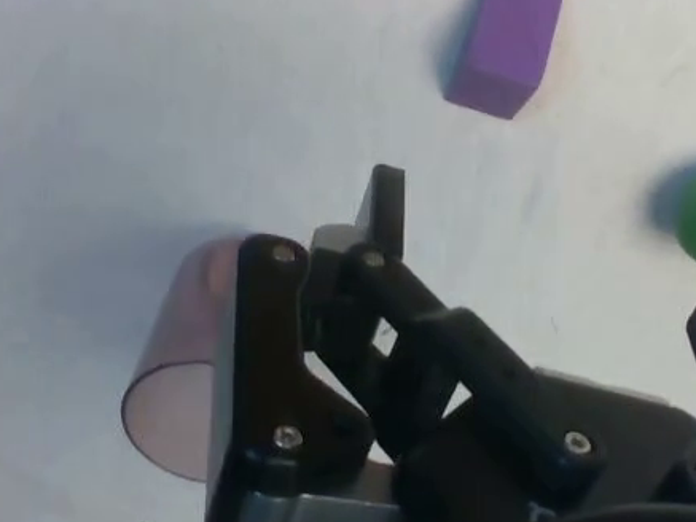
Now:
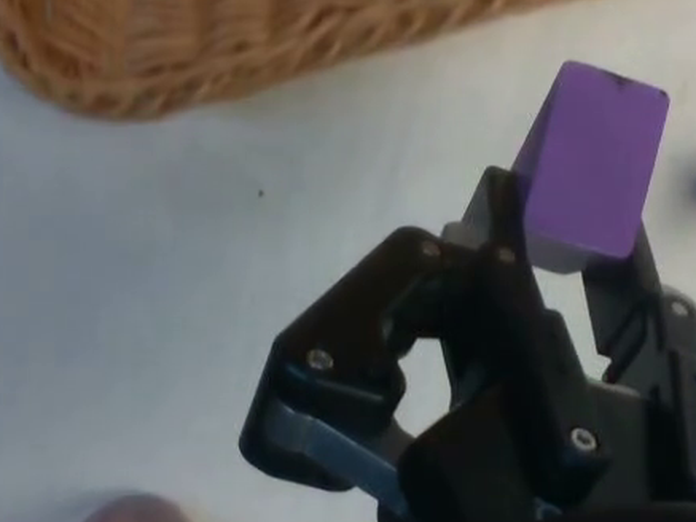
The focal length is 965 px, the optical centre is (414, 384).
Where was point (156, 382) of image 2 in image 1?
[269, 84]
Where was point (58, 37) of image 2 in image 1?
out of view
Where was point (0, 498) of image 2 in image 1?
[93, 231]
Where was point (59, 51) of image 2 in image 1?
out of view
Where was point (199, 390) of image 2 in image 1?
[316, 98]
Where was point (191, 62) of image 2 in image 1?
out of view
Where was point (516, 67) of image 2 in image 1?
out of view
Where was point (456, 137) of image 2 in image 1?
out of view
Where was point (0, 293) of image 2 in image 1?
out of view
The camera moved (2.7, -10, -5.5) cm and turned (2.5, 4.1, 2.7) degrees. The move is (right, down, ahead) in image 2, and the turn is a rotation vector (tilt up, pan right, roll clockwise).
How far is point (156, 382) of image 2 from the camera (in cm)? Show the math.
In image 1: (269, 84)
Lens distortion: small
Without the rotation = (269, 84) rotated by (-2.5, -4.1, -2.7) degrees = (187, 135)
Disparity in y = 135 - 382 = -247 px
Pixels from centre = 135 - 384 = -249 px
Depth = (focal length * move down - pixels from centre * move ahead) / disparity = (965 * (-10) - (-249) * (-5.5)) / (-247) = (-9650 - 1369.5) / (-247) = -11019.5 / (-247) = 44.6 cm
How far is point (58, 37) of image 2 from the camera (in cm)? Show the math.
In image 1: out of view, so can't triangulate
Depth: about 29.5 cm
